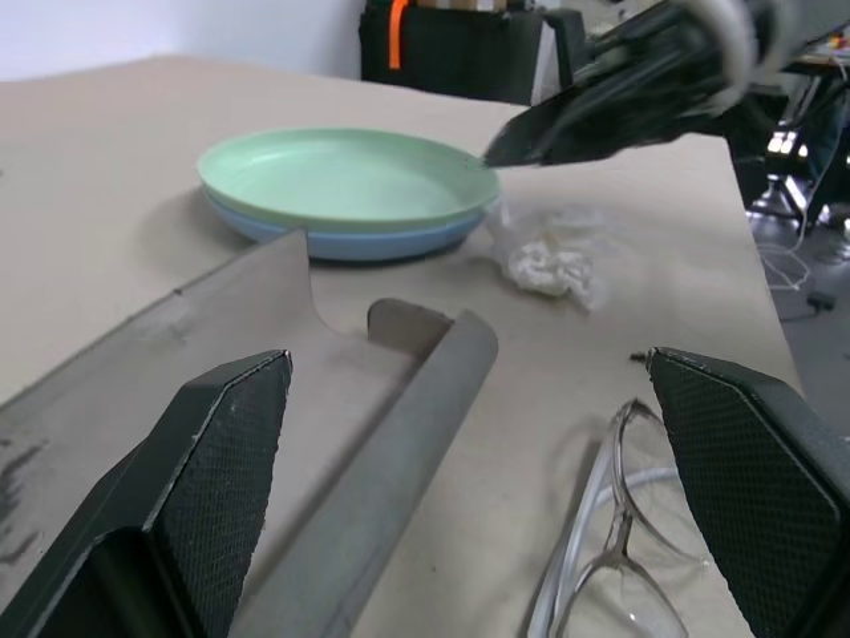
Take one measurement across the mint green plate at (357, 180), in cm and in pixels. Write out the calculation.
Physical size: about 18.1 cm
Opposite edges: (203, 180), (497, 180)
Size in pixels = 497 - 203 = 294 px
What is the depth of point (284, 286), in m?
0.219
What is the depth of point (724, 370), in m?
0.080
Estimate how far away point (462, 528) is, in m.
0.166
